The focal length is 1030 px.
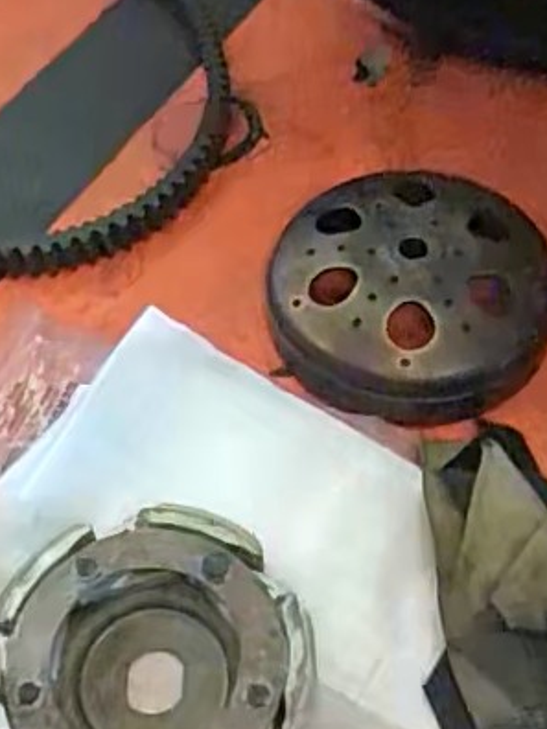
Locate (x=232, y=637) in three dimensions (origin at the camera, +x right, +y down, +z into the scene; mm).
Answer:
(-19, 125, 473)

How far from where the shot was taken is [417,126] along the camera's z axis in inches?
27.10

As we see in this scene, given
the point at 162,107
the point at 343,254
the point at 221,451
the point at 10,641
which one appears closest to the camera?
the point at 10,641

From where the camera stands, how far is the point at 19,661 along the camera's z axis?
1.464 feet

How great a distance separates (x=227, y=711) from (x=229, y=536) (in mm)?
80

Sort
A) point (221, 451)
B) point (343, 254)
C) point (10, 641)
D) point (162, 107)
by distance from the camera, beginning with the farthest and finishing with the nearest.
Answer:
1. point (162, 107)
2. point (343, 254)
3. point (221, 451)
4. point (10, 641)

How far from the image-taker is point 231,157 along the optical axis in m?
0.693

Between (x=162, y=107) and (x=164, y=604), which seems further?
(x=162, y=107)

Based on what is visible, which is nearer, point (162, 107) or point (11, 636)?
point (11, 636)

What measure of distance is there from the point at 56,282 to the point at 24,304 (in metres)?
0.023

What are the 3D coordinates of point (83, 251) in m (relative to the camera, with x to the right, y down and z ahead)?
(-0.114, -0.068, 0.611)

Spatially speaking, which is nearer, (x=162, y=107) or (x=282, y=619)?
(x=282, y=619)

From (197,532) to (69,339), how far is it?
0.543 feet

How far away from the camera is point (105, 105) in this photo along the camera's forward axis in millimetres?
726

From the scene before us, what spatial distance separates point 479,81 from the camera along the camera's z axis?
68.7 centimetres

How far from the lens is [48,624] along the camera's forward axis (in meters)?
0.458

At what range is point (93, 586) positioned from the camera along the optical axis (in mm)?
474

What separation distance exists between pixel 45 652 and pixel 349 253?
0.262m

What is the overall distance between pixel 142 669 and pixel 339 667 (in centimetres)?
9.2

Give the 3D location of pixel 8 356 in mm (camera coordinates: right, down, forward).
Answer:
(-153, -5, 586)

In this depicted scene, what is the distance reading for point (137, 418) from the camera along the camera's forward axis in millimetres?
506

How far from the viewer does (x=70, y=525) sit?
0.486 meters

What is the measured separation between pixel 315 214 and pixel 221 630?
249 mm
